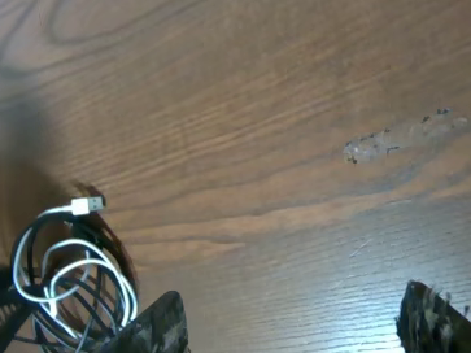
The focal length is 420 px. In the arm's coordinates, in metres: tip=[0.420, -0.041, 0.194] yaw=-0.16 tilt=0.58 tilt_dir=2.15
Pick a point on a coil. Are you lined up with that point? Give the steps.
Coil: pixel (66, 264)
Where the gripper would land: (407, 228)
Offset right in the image: about -0.324 m
Offset up in the image: about -0.055 m
Image right, in the arm's axes = (cos(yaw), sin(yaw)) = (cos(-0.16), sin(-0.16)) = (0.987, -0.159)
Image up, in the arm's axes = (-sin(yaw), cos(yaw)) = (0.159, 0.987)
Move = offset right * image right + offset up * image up = -0.324 * (0.987, -0.159) + (-0.055) * (0.159, 0.987) = (-0.329, -0.003) m
Goal = tip + move = (0.420, -0.041) + (-0.329, -0.003) = (0.091, -0.044) m
Length of the move = sqrt((-0.329)^2 + (-0.003)^2) = 0.329 m
Lined up (within 0.02 m)? 0.329 >= 0.02, so no
